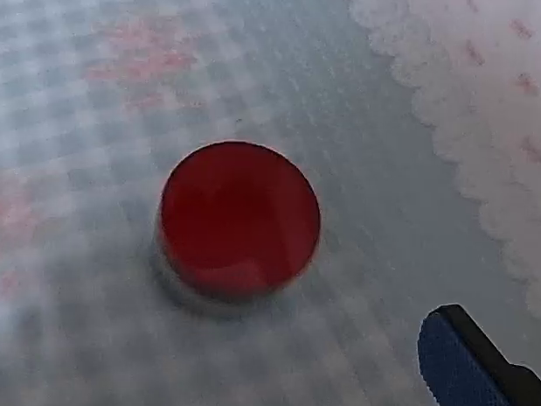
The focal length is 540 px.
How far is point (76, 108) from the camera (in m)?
0.235
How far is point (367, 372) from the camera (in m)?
0.180
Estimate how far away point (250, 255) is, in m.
0.169
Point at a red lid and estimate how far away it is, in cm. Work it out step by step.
Location: (239, 228)
Edges: (157, 221), (321, 221)
Size in pixels = 321 - 157 = 164 px
Real size ≈ 5.4 cm
Distance from the camera = focal length * real size / size in pixels = 540 * 5.4 / 164 = 17.8 cm
